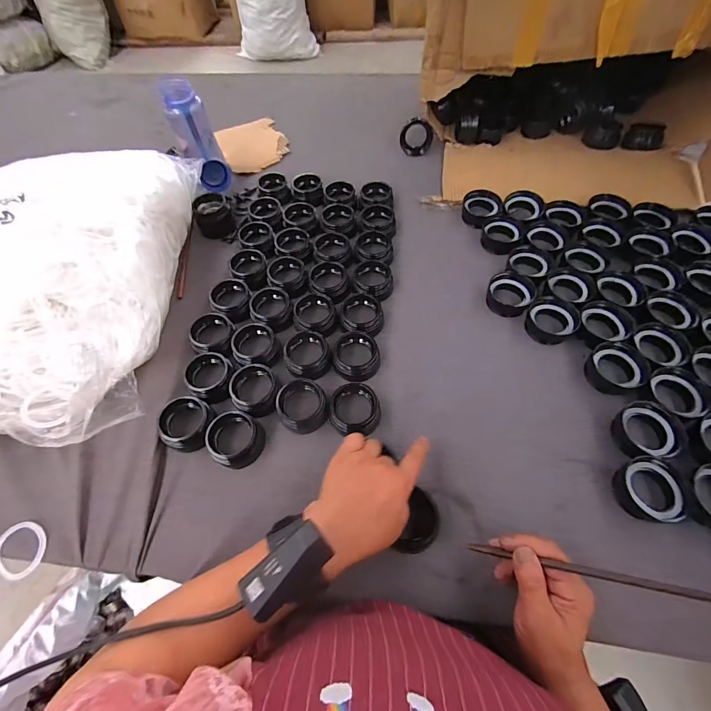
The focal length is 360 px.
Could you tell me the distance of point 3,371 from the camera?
411mm

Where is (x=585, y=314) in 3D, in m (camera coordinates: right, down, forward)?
(0.351, -0.062, 0.543)

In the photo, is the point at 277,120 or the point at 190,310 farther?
the point at 277,120

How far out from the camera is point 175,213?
571 mm

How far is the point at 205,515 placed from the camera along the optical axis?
16.44 inches

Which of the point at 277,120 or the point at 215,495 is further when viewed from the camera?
the point at 277,120

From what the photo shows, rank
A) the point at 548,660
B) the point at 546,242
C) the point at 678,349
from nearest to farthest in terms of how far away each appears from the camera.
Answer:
the point at 548,660 → the point at 678,349 → the point at 546,242

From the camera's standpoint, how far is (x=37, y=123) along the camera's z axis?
2.918 feet

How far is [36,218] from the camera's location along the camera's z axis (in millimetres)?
438

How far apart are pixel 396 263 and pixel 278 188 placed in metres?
0.296

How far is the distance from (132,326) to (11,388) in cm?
15.2

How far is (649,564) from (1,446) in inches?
30.30

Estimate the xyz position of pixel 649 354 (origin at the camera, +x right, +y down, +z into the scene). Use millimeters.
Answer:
(420, -1, 508)

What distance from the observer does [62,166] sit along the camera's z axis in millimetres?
500

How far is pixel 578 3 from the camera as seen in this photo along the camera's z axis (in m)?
0.558

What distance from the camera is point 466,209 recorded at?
2.146 ft

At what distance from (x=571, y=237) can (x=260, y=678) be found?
0.712 m

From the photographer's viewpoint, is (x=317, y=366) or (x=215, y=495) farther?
(x=317, y=366)

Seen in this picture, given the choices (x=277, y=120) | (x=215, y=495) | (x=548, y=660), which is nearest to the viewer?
(x=548, y=660)

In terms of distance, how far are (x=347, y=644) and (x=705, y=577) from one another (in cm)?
37.6

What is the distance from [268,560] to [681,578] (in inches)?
16.23

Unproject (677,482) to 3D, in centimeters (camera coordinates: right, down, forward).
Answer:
(35.3, 14.0, 39.1)

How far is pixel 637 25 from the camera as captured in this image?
593 mm
